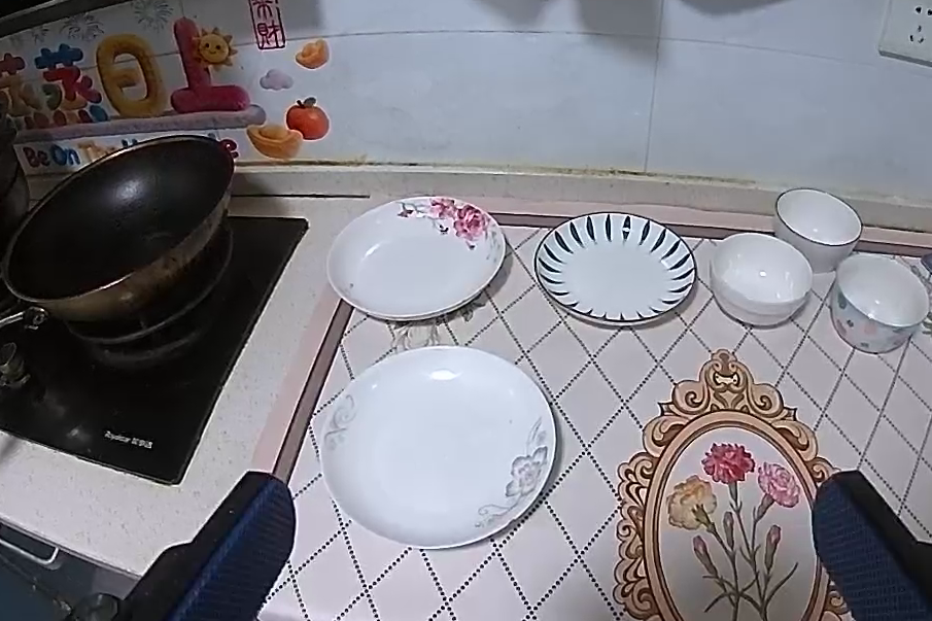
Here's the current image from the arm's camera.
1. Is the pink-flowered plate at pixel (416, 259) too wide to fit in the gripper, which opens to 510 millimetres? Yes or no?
No
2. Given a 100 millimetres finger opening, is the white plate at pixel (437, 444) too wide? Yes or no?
Yes
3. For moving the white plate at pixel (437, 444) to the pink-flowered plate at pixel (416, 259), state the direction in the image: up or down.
Up
